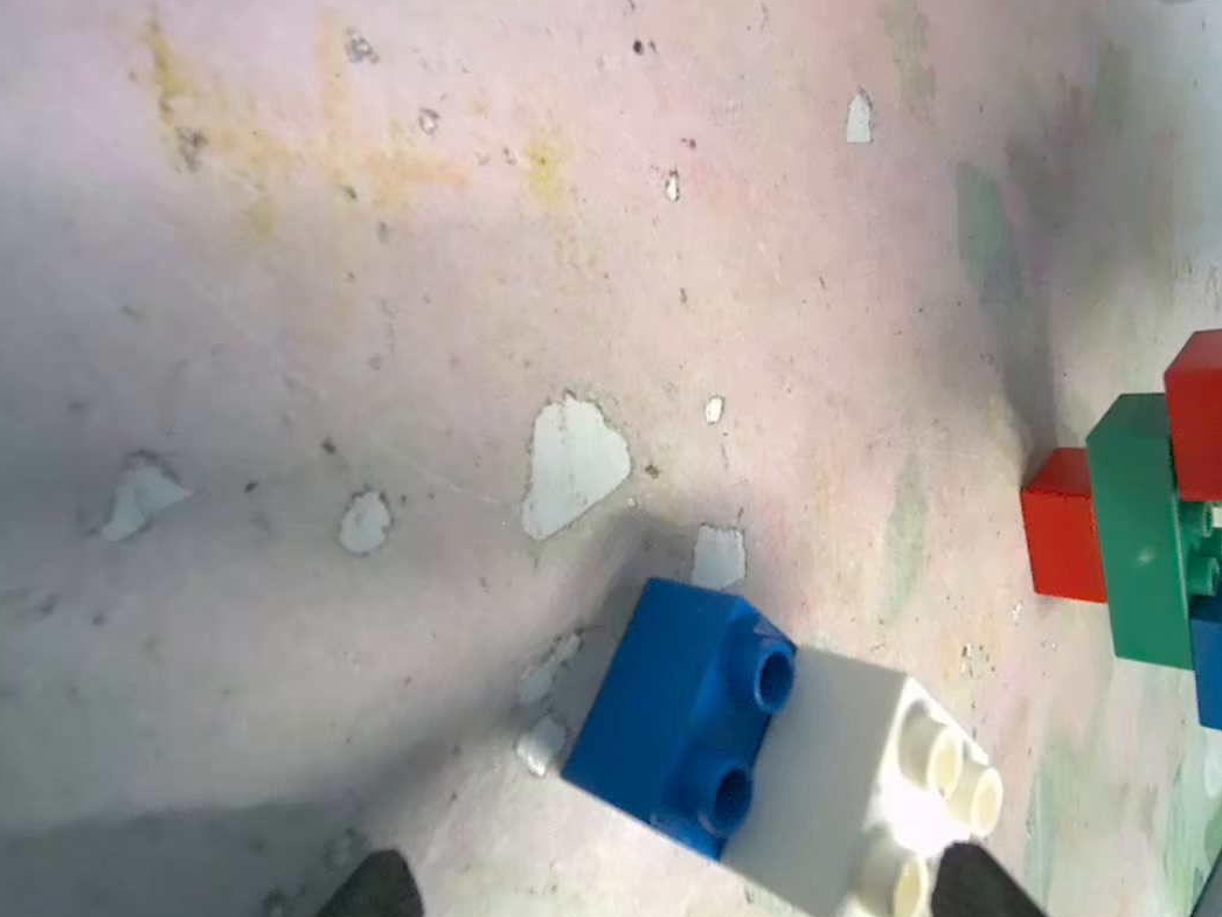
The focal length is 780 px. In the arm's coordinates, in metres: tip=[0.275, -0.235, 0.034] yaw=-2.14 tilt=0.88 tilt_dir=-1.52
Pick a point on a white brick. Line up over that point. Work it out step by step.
White brick: pixel (852, 756)
Going straight down, the gripper lands at: (598, 815)
Gap right in the image ≈ 0.025 m
Gap up in the image ≈ 0.007 m
Image right, in the arm's axes = (cos(yaw), sin(yaw)) = (cos(-2.14), sin(-2.14)) = (-0.539, -0.842)
Image up, in the arm's axes = (-sin(yaw), cos(yaw)) = (0.842, -0.539)
Move = gap right × image right + gap up × image up = 0.025 × (-0.539, -0.842) + 0.007 × (0.842, -0.539) = (-0.008, -0.025) m
Target = tip + move = (0.275, -0.235) + (-0.008, -0.025) = (0.267, -0.260) m
Distance to move = √((-0.008)² + (-0.025)²) = 0.026 m
Lined up before moving (within 0.02 m)? 0.026 ≥ 0.02, so no
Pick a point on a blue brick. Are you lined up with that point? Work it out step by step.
Blue brick: pixel (671, 703)
Going straight down, the gripper lands at: (598, 815)
Gap right in the image ≈ 0.010 m
Gap up in the image ≈ 0.012 m
Image right, in the arm's axes = (cos(yaw), sin(yaw)) = (cos(-2.14), sin(-2.14)) = (-0.539, -0.842)
Image up, in the arm's axes = (-sin(yaw), cos(yaw)) = (0.842, -0.539)
Move = gap right × image right + gap up × image up = 0.010 × (-0.539, -0.842) + 0.012 × (0.842, -0.539) = (0.005, -0.015) m
Target = tip + move = (0.275, -0.235) + (0.005, -0.015) = (0.280, -0.250) m
Distance to move = √(0.005² + (-0.015)²) = 0.016 m
Lined up (within 0.02 m)? 0.016 < 0.02, so yes
